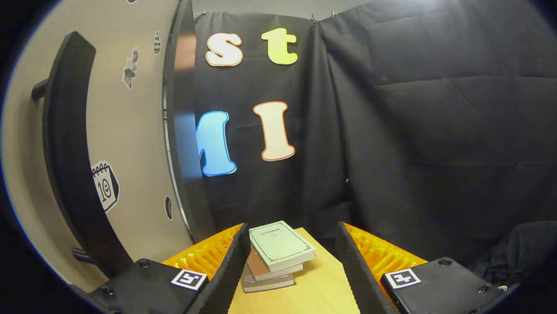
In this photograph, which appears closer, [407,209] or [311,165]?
[407,209]

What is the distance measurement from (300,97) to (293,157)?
13.85 inches

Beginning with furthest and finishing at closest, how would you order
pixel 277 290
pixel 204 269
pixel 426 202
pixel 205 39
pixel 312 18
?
1. pixel 312 18
2. pixel 205 39
3. pixel 426 202
4. pixel 277 290
5. pixel 204 269

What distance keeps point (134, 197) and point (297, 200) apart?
0.91 metres

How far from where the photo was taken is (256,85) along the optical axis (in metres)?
0.89

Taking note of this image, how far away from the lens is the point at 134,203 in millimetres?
176

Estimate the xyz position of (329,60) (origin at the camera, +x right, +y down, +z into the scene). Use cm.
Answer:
(28.2, -61.3, 95.6)

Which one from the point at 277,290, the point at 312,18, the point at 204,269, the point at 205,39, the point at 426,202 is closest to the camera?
the point at 204,269

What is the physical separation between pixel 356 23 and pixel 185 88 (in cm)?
96.5

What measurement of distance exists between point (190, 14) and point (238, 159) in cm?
67.6

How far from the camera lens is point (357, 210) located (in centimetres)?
92.6

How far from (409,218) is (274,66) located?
107.5 centimetres

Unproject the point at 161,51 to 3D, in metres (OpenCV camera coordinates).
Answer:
(-0.218, -0.211, 0.261)

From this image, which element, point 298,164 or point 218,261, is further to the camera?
point 298,164

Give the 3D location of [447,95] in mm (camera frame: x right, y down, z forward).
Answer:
(647, -259, 512)

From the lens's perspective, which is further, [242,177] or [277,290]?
[242,177]

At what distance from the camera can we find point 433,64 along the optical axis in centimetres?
52.2

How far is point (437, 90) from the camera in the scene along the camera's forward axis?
542 millimetres

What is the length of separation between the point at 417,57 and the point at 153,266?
97.7 centimetres

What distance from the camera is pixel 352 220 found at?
97.0cm

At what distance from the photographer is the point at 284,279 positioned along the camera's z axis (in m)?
0.53

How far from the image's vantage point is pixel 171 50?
29.3 cm

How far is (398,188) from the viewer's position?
746 mm
